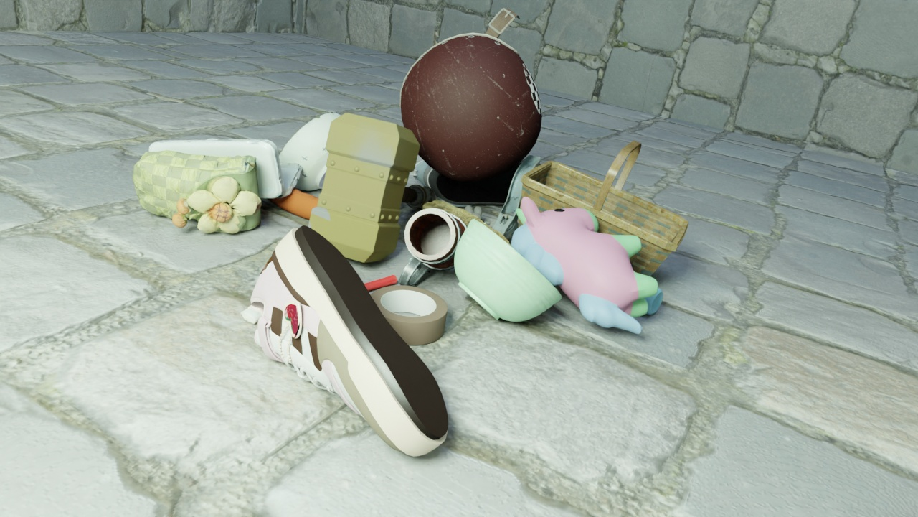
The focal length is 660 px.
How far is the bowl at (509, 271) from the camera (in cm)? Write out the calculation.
Opposite edges: (462, 235), (544, 312)
Real span ~ 14.1 cm
Apparent span = sqrt((544 - 462)**2 + (312 - 235)**2) = 112 px
Distance = focal length * real span / apparent span = 660 * 14.1 / 112 = 83.1 cm
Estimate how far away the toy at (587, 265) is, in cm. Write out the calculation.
Opposite edges: (516, 229), (660, 305)
Real span ~ 21.7 cm
Apparent span = sqrt((660 - 516)**2 + (305 - 229)**2) = 163 px
Distance = focal length * real span / apparent span = 660 * 21.7 / 163 = 87.9 cm
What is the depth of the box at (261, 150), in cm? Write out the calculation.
Opposite edges: (160, 140), (290, 194)
Real span ~ 21.9 cm
Apparent span = sqrt((290 - 160)**2 + (194 - 140)**2) = 141 px
Distance = focal length * real span / apparent span = 660 * 21.9 / 141 = 102.5 cm
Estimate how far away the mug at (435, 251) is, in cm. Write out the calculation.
Opposite edges: (421, 209), (421, 281)
Real span ~ 9.7 cm
Apparent span = 281 - 209 = 72 px
Distance = focal length * real span / apparent span = 660 * 9.7 / 72 = 88.9 cm
